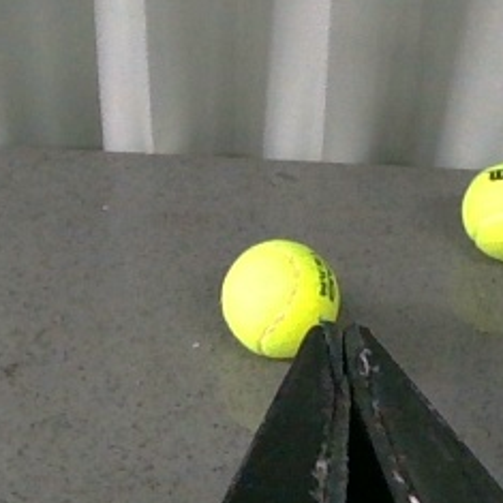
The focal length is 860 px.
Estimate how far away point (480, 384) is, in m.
0.49
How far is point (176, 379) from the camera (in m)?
0.48
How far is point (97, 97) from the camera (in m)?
0.69
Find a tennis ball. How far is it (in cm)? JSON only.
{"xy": [279, 290], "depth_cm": 46.4}
